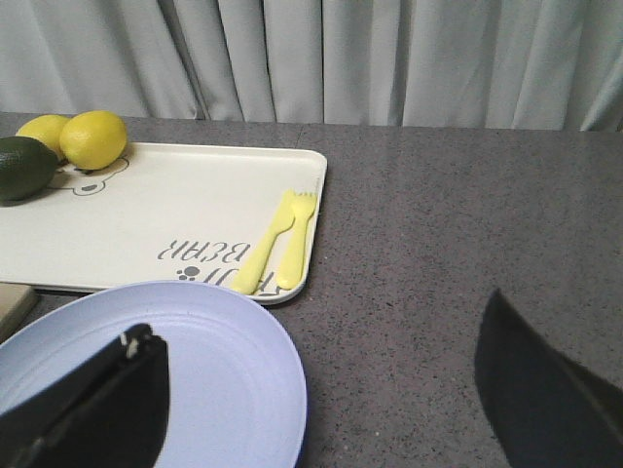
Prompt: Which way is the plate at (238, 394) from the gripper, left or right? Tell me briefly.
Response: Left for the plate at (238, 394).

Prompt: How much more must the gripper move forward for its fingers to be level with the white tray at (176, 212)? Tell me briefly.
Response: 38.8 cm ahead.

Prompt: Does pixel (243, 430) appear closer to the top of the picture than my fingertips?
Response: No.

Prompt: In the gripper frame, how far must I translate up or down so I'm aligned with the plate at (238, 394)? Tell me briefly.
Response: Target offset 15.5 cm down.

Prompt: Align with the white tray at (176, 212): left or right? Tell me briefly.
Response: Left, judging by the image.

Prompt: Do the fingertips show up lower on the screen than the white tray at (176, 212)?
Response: Yes.

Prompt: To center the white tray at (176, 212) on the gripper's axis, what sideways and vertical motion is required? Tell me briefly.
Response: The gripper should go 14.7 cm left and 9.9 cm down.

